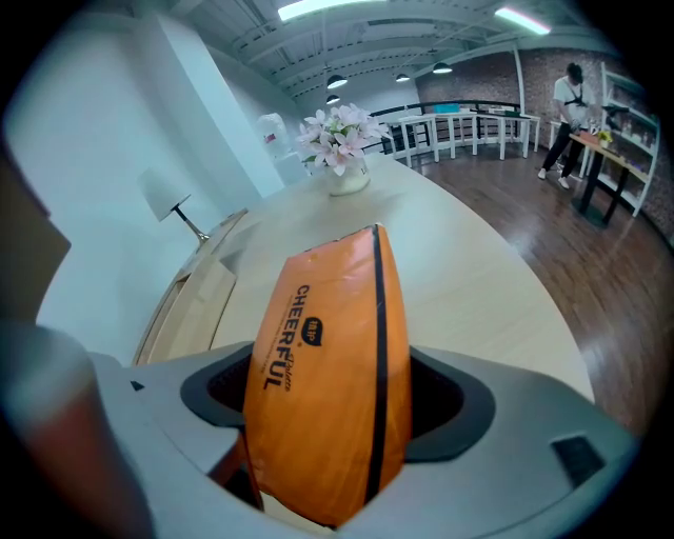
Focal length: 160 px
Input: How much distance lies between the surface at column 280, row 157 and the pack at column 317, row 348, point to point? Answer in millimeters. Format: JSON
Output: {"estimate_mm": 1832}
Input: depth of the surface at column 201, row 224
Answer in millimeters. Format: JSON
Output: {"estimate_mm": 765}
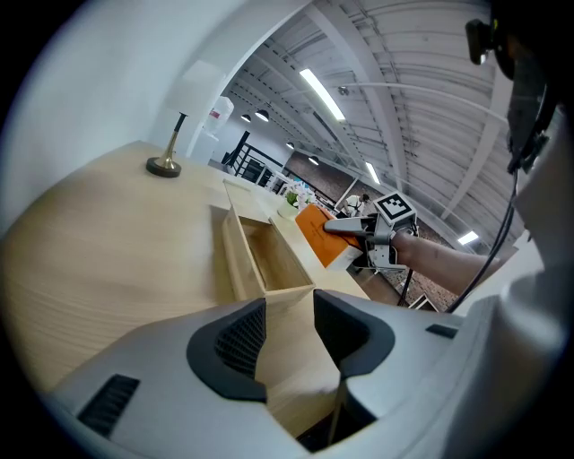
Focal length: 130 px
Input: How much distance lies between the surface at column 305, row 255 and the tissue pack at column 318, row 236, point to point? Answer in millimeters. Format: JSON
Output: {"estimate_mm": 239}
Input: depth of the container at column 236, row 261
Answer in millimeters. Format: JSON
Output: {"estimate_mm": 227}
